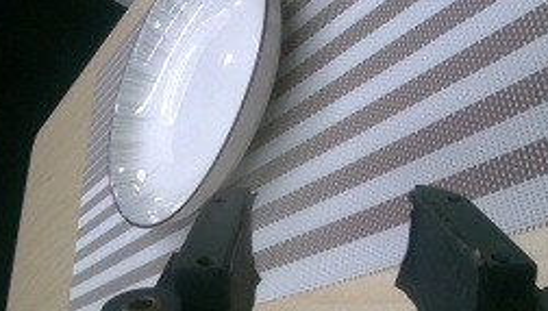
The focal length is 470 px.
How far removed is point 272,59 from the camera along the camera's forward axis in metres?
0.234

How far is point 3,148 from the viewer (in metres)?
1.379

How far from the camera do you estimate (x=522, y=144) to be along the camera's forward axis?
0.497 feet

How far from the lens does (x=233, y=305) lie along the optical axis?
0.251 feet

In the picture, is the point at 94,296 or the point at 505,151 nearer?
the point at 505,151

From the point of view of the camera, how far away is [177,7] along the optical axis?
34.5 centimetres

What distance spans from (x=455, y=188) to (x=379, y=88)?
0.197 ft

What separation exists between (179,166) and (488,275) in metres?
0.272

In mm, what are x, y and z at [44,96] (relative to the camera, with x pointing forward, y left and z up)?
(1457, 690, 175)

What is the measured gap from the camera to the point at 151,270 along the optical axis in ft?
1.057

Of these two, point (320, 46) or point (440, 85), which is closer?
point (440, 85)

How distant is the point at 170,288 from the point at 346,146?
0.148 meters

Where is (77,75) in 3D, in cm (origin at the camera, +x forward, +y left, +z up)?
(147.7, 59.9, 24.3)

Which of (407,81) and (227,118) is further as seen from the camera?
(227,118)

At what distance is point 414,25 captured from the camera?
20.1 centimetres

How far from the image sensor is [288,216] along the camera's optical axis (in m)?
0.230

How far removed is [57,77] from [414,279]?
154.2 cm

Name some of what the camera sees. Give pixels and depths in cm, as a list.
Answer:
- placemat (501, 68): 16.5 cm
- bowl (188, 92): 34.0 cm
